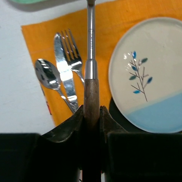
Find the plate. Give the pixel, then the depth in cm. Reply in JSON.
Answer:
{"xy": [162, 72], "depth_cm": 26.4}

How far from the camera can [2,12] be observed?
0.824ft

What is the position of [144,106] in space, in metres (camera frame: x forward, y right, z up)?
(0.261, 0.096, -0.027)

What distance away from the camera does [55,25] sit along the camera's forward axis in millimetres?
254

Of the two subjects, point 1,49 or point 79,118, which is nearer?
point 79,118

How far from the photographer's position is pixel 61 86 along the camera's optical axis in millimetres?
254

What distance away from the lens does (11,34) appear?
0.253 metres

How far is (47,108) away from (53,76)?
0.057 metres

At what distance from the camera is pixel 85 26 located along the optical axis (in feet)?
0.840

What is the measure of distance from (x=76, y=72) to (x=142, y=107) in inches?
5.10

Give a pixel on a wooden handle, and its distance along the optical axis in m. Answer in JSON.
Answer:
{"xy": [91, 95], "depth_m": 0.108}

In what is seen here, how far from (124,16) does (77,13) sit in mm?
82

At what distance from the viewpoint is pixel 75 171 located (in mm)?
70

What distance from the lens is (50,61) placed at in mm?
253

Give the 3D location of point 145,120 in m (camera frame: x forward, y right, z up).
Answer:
(0.261, 0.097, -0.053)

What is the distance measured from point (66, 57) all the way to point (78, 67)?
2.6 centimetres

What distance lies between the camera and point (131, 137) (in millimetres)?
33

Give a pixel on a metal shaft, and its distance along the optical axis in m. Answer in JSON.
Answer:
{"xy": [90, 38], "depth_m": 0.117}

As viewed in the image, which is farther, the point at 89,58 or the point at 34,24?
the point at 34,24
